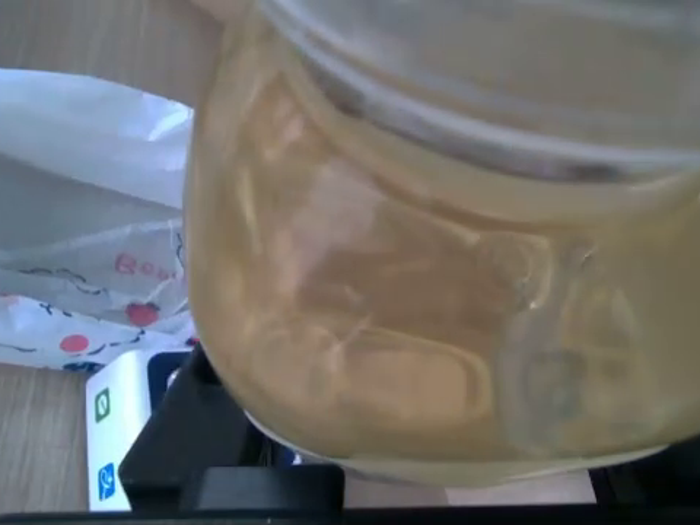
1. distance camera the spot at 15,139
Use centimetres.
36.7 centimetres
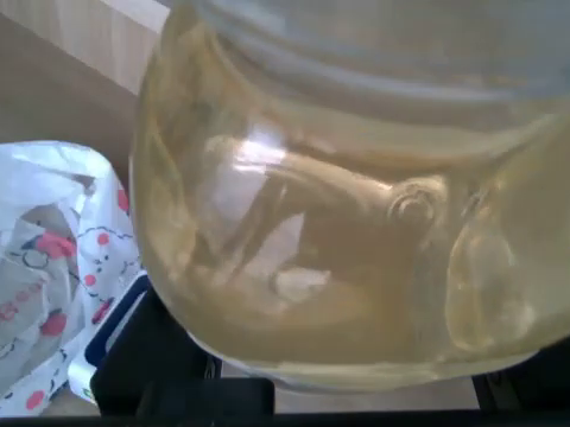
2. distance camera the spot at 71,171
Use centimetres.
44.4 centimetres
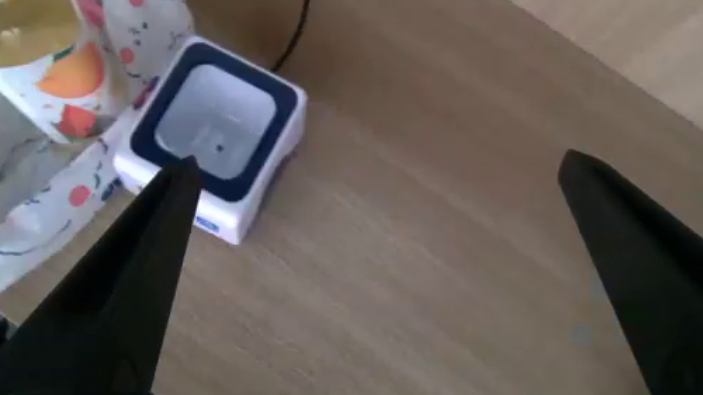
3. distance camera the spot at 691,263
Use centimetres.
8.5 centimetres
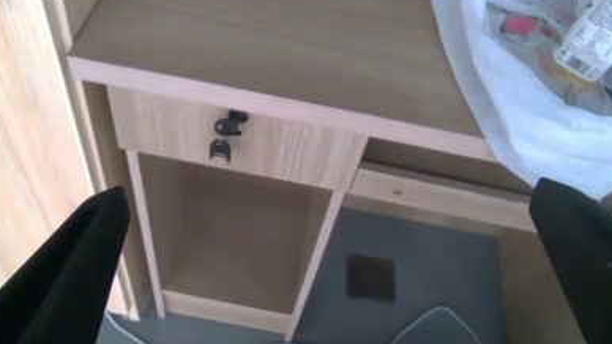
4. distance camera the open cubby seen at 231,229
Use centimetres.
110.0 centimetres
